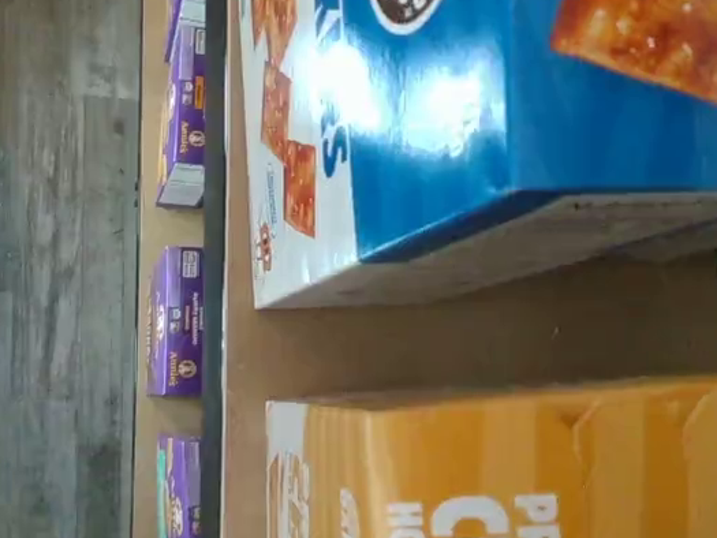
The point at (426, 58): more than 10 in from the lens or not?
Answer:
no
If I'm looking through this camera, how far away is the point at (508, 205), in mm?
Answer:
136 mm
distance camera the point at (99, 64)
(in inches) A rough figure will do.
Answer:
41 in
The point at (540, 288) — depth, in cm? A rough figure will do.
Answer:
36 cm
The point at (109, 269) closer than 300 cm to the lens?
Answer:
yes
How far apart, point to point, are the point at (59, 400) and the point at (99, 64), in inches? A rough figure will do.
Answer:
17 in
